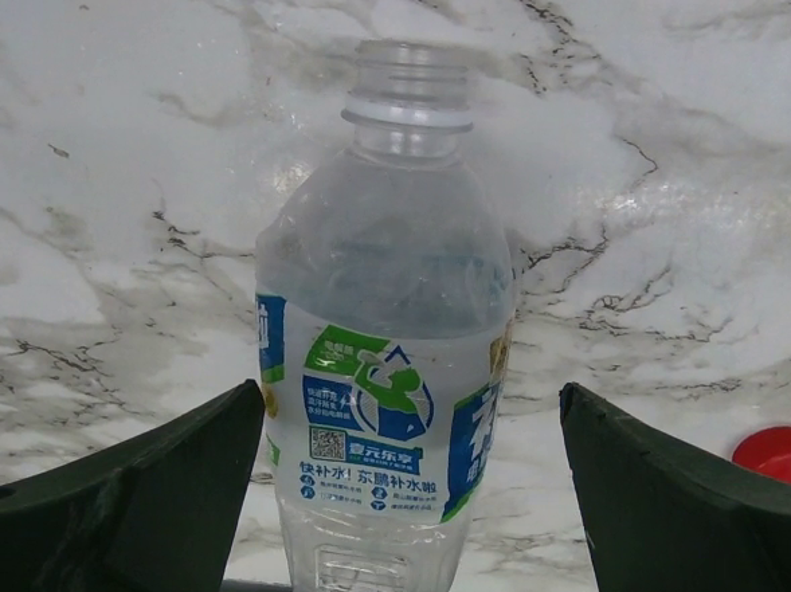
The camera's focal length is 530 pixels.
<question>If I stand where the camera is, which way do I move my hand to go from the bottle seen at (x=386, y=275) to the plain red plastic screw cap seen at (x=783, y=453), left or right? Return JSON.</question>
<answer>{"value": "right"}</answer>
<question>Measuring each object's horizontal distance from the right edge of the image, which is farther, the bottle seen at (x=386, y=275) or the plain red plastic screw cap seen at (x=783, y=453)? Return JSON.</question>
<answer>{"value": "the bottle"}</answer>
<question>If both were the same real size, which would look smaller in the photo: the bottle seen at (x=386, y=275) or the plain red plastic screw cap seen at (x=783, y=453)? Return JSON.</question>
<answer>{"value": "the plain red plastic screw cap"}</answer>
